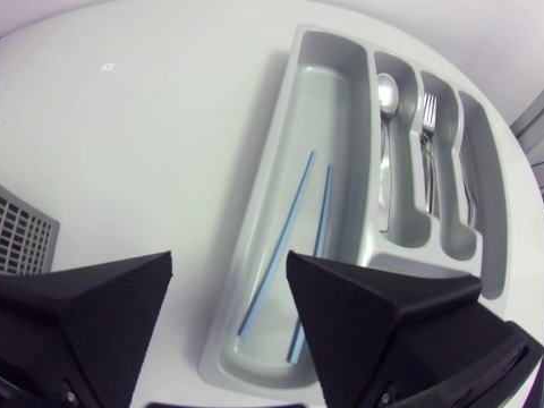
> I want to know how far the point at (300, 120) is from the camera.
Roughly 0.260 meters from the viewpoint.
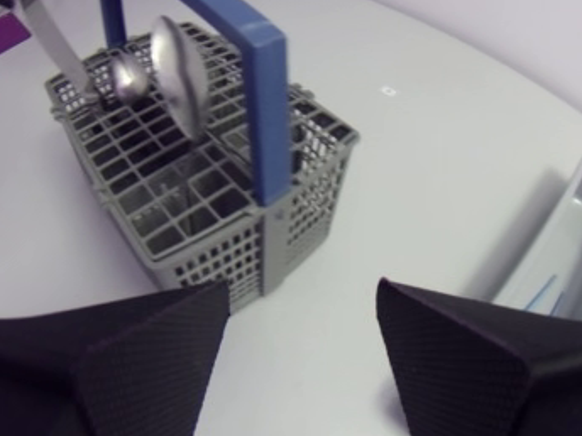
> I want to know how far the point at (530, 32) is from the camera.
Roughly 0.502 meters from the viewpoint.
